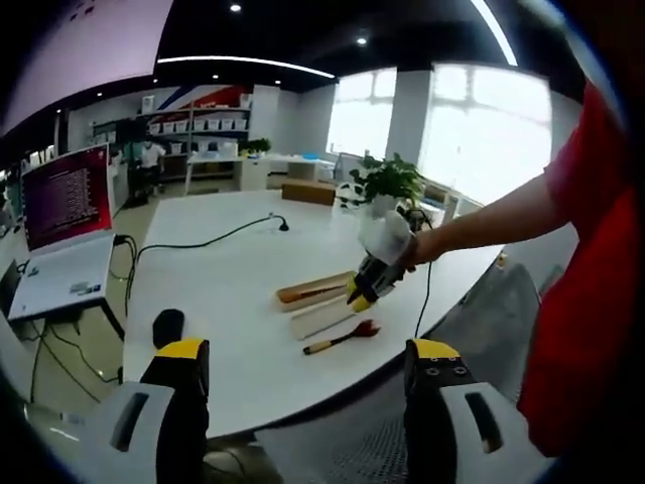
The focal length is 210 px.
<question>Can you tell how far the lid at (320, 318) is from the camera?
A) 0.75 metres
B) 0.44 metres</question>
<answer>B) 0.44 metres</answer>
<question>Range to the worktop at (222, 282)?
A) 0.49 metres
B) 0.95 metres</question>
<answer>A) 0.49 metres</answer>
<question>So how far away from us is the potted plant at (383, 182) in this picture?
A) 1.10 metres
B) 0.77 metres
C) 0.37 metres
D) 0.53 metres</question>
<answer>A) 1.10 metres</answer>
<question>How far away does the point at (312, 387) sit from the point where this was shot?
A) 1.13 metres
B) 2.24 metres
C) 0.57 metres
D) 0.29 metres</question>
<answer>D) 0.29 metres</answer>
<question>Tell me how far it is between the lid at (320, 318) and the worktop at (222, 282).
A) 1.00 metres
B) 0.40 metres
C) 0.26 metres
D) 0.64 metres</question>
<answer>C) 0.26 metres</answer>
